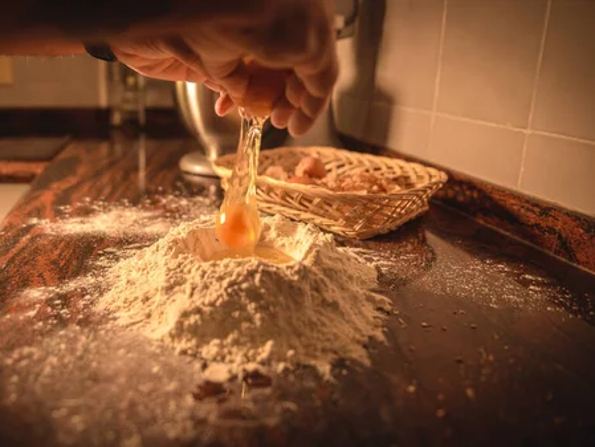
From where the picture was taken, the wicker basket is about 97.2 cm away.
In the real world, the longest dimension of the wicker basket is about 29.0 cm.
